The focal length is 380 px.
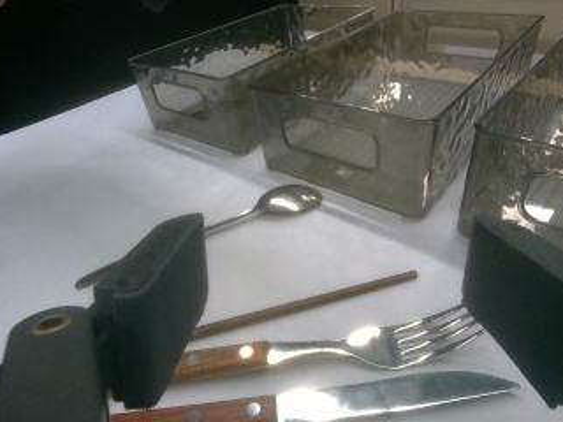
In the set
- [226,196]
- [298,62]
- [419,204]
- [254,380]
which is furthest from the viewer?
[298,62]

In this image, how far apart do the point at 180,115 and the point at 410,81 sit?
274mm

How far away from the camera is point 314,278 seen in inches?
9.37

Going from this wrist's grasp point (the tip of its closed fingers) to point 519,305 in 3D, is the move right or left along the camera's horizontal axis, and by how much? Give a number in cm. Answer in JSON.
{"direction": "right", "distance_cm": 3.6}

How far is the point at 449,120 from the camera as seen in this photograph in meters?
0.236

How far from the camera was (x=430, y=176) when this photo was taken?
0.809ft

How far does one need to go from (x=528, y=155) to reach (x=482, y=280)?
0.426 feet

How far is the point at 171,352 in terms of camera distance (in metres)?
0.077

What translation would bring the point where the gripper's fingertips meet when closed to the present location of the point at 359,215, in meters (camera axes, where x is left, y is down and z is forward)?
(-0.043, -0.003, 0.167)

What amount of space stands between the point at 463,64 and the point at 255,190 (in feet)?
0.961

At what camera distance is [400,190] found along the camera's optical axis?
25.7 cm

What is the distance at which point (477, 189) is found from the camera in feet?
0.721

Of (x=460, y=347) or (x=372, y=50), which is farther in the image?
(x=372, y=50)

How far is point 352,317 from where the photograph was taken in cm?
21.2

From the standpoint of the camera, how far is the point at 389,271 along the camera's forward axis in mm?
234

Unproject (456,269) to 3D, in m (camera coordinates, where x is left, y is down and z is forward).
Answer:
(-0.106, 0.036, 0.227)

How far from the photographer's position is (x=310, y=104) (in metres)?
0.267

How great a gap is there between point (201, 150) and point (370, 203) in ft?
0.624

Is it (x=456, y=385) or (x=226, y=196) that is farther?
(x=226, y=196)

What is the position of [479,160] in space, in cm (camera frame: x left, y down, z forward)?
(-11.1, -2.8, 20.9)

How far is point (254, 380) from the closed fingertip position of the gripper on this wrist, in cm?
11.5

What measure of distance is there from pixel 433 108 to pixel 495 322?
35.6 centimetres

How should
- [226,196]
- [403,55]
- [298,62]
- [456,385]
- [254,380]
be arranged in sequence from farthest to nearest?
[403,55] → [298,62] → [226,196] → [254,380] → [456,385]

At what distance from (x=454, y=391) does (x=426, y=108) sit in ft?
1.016

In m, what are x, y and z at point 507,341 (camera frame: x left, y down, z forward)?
(-0.051, 0.030, 0.083)

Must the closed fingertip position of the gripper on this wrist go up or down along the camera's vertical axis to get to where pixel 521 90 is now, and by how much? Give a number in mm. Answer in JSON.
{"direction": "up", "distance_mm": 86}

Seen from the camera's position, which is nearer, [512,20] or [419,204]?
[419,204]
